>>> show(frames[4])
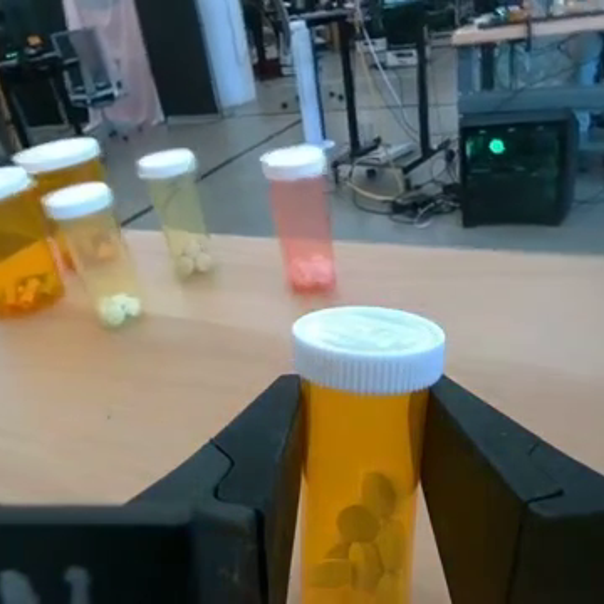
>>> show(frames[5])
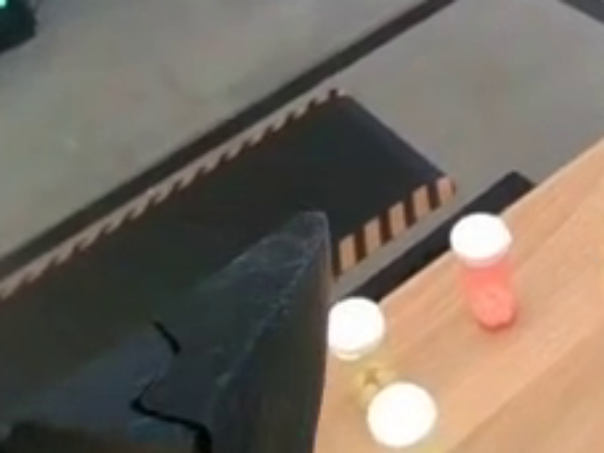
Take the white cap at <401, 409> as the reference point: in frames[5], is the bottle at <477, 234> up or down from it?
up
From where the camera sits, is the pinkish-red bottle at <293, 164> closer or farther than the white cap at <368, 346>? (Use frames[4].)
farther
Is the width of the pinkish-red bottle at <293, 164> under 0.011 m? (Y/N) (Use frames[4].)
N
